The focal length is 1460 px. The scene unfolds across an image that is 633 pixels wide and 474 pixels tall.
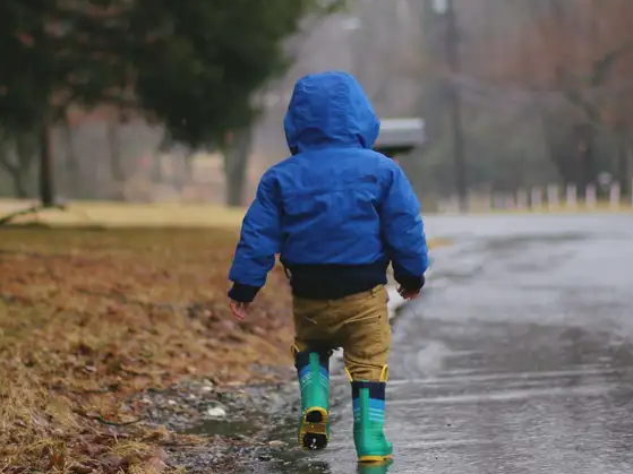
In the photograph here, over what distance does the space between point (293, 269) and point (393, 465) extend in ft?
3.21

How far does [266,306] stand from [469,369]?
3.77 m

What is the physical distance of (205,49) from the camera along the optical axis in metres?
24.7

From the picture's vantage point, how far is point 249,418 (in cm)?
820

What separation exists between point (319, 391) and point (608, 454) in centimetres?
132

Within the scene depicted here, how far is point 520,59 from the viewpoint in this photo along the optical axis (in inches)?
2253

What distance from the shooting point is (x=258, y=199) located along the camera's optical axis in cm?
647

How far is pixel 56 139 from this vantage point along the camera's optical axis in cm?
7182

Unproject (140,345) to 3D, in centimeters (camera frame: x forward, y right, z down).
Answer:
(1012, -122, 75)

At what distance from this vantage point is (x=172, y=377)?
30.7 ft

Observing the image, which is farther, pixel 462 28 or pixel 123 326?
pixel 462 28

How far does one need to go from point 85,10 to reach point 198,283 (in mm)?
12316

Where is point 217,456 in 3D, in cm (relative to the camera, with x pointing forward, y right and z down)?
(698, -47, 105)

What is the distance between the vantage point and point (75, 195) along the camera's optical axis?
6565 centimetres

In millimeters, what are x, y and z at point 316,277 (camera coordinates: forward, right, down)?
(6461, 0, 181)

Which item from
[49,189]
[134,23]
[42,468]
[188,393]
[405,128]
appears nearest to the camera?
[42,468]

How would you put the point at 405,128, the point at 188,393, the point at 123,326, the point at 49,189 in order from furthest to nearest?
1. the point at 49,189
2. the point at 405,128
3. the point at 123,326
4. the point at 188,393

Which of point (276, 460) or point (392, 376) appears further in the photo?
point (392, 376)

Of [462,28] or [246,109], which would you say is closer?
[246,109]

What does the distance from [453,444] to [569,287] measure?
8.82m

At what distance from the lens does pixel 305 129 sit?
21.4 ft

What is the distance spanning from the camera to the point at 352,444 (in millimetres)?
7087

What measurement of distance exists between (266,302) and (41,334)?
371cm
